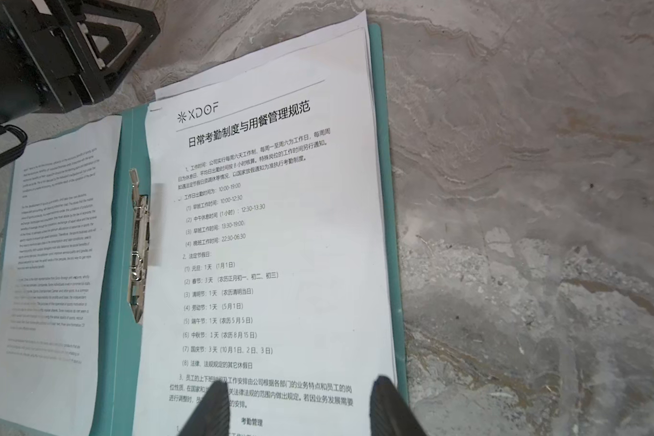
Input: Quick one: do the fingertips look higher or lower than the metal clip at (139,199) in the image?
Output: lower
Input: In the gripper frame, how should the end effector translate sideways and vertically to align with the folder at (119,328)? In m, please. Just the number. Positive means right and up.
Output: -0.156, -0.136
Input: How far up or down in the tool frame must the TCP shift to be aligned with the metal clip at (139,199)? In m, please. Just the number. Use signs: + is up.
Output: -0.034
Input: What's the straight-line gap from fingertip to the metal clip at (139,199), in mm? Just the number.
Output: 249
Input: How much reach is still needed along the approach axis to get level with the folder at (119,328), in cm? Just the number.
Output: 16.3
